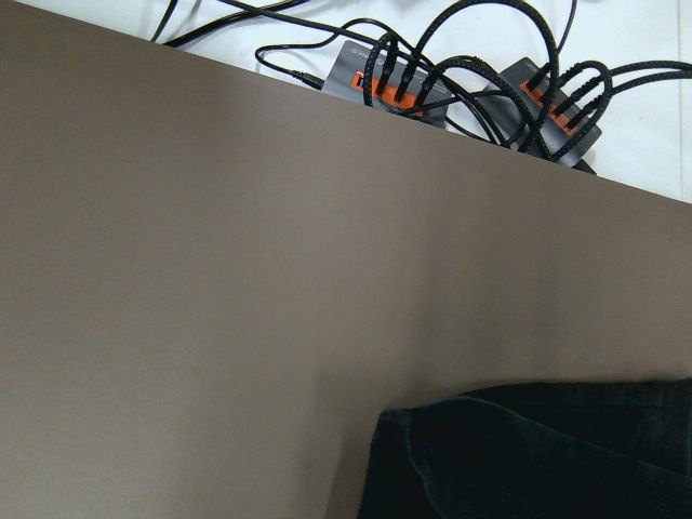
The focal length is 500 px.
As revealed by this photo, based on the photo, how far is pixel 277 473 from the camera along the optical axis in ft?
0.826

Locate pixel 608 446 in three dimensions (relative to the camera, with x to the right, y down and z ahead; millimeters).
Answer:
(151, 106, 289)

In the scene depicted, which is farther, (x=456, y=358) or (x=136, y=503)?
(x=456, y=358)

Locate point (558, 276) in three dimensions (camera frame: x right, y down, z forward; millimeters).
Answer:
(134, 9, 317)

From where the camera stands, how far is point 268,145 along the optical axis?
0.307 m

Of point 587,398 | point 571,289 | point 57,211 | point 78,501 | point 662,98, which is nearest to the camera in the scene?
point 78,501

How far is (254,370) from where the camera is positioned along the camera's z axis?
0.265m

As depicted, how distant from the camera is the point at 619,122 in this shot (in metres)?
0.472

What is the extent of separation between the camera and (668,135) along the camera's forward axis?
47.9 centimetres

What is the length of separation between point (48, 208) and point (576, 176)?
12.91 inches

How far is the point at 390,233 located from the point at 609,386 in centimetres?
15.9

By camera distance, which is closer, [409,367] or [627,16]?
[409,367]

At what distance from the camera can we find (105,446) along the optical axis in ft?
0.790

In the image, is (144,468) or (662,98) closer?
(144,468)

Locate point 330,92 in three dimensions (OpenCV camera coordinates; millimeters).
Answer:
(-12, -127, 374)

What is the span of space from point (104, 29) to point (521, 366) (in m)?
0.325

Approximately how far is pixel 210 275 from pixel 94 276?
0.059 m

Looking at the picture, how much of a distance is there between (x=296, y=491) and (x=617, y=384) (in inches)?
7.83

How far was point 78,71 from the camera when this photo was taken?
0.298 m

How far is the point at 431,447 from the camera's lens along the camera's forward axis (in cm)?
26.8

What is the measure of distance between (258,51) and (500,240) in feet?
0.810

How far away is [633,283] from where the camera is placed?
0.326m

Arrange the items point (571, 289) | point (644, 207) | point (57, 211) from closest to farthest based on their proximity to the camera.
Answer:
point (57, 211) < point (571, 289) < point (644, 207)
